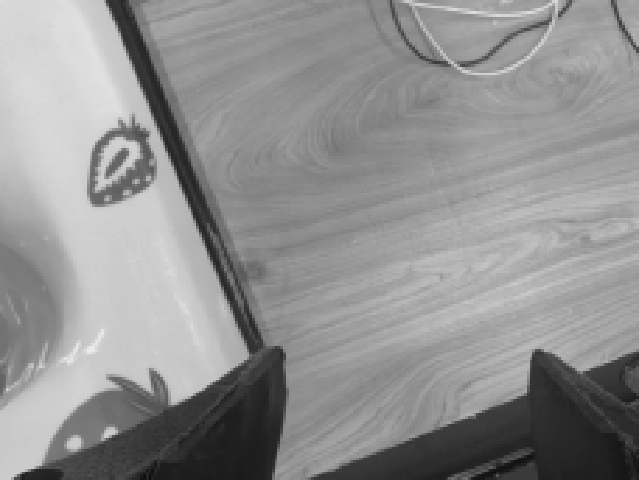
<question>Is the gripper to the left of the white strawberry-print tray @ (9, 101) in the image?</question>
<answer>no</answer>
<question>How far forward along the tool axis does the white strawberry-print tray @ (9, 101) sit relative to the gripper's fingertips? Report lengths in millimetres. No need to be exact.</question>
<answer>162 millimetres</answer>
